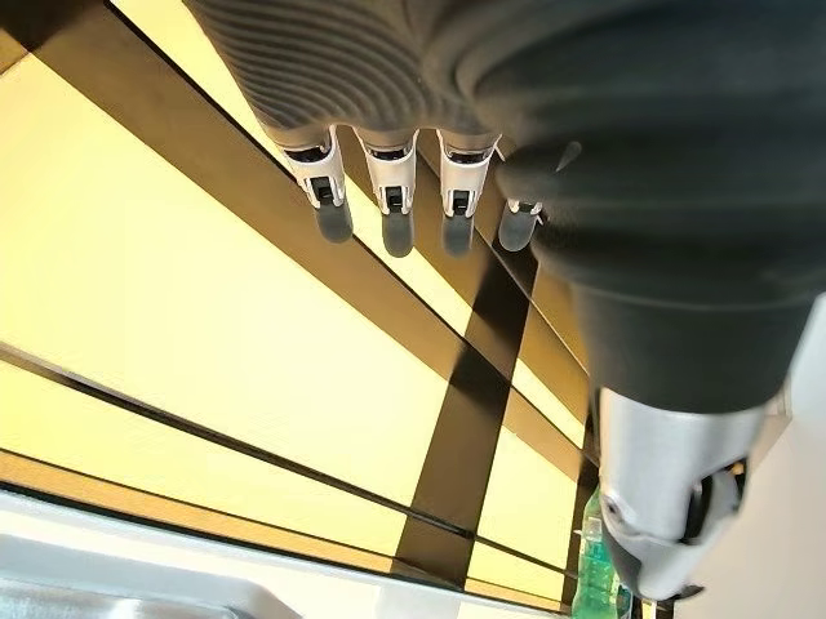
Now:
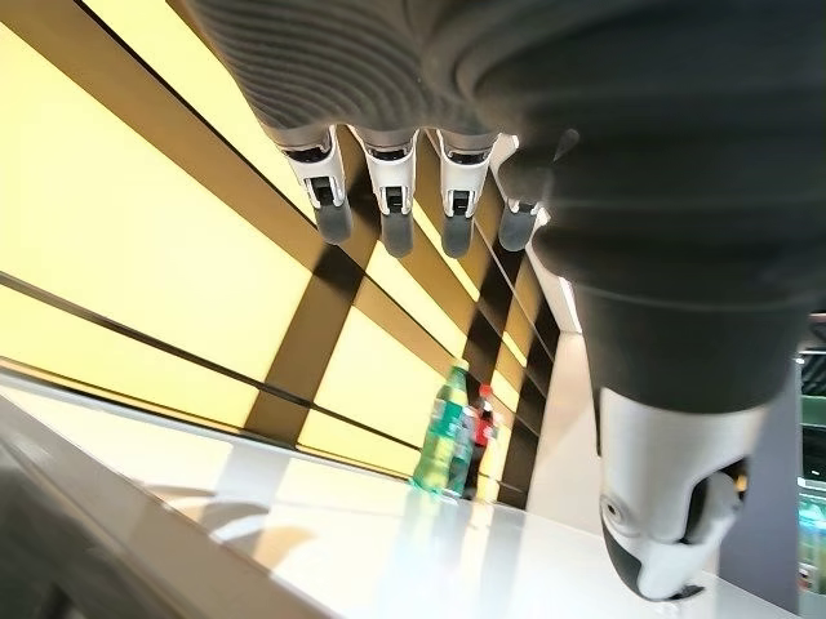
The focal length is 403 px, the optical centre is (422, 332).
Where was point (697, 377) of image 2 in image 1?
on the gripper
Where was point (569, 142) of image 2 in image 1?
on the gripper
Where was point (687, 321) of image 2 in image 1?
on the gripper
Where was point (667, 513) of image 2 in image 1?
on the gripper
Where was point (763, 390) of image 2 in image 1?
on the gripper
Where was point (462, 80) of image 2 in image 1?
on the gripper
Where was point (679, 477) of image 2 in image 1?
on the gripper
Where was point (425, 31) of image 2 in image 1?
on the gripper
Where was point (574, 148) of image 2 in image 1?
on the gripper
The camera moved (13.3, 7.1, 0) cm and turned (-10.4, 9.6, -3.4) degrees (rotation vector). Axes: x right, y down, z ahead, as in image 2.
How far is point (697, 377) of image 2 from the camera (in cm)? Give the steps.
Match in image 1: it moves with the camera, so can't triangulate
Depth ≈ 7.5 cm
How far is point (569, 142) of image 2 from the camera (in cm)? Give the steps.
Match in image 1: it moves with the camera, so can't triangulate
Depth ≈ 6.2 cm
